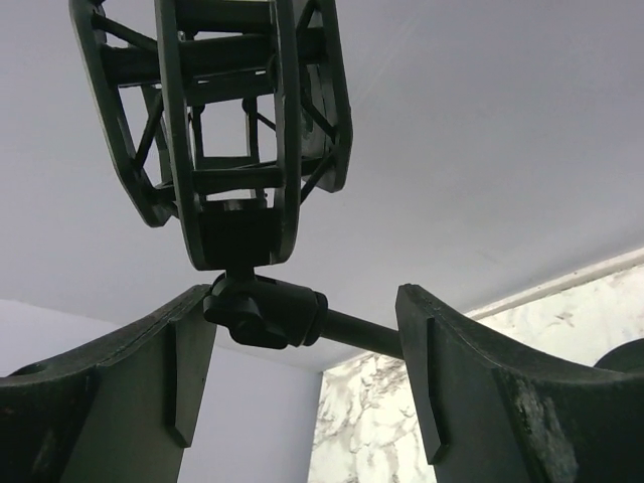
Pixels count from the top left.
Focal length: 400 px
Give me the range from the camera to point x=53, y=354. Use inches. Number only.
24.1

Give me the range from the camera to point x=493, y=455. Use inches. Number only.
2.8

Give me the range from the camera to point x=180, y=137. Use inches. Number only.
3.3

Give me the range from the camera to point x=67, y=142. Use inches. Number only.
11.4

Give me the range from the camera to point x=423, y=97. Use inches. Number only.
8.5

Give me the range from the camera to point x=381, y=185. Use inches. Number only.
11.1

